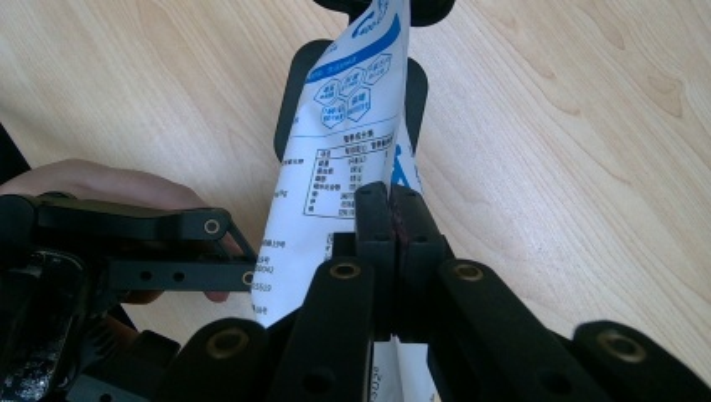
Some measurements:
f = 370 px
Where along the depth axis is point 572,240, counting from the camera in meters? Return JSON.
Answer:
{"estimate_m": 0.268}
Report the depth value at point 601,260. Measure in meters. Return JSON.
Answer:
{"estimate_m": 0.268}
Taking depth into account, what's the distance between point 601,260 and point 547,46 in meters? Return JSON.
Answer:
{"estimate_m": 0.165}
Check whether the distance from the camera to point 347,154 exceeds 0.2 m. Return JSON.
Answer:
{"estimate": false}
